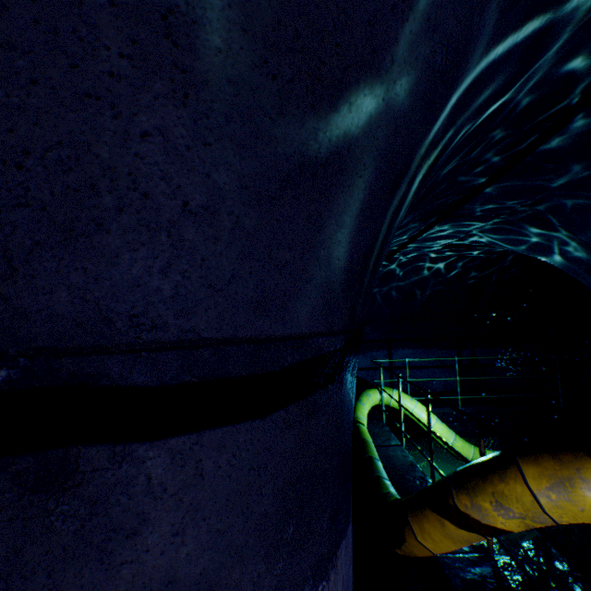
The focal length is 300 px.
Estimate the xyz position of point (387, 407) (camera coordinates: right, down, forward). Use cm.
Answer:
(236, 288, 759)

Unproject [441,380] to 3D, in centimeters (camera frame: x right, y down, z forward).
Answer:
(437, 255, 883)

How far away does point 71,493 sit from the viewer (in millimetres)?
614

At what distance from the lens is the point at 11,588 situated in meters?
0.58

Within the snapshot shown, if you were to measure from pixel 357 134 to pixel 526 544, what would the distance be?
558 centimetres

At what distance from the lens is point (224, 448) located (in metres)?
0.78

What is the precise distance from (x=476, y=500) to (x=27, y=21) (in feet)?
9.35

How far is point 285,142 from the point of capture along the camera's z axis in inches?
27.5

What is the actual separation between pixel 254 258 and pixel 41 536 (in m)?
0.73

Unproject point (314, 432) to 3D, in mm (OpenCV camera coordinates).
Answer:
(66, 479, 1031)

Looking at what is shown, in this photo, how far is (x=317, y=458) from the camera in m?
1.05

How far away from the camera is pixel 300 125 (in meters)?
0.70

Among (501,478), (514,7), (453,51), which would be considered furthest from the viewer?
(501,478)

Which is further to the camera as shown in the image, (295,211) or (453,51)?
(453,51)

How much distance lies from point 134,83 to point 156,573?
103cm

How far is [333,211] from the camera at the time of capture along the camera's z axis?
89 cm

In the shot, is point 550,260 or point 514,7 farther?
point 550,260

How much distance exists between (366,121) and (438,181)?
205cm

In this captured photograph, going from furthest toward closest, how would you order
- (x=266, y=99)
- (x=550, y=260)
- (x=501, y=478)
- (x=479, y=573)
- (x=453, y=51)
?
1. (x=550, y=260)
2. (x=479, y=573)
3. (x=501, y=478)
4. (x=453, y=51)
5. (x=266, y=99)

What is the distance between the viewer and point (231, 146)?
0.63m

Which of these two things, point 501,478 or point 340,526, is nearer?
point 340,526

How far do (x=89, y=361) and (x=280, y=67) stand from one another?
730 millimetres

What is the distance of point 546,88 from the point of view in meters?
1.87
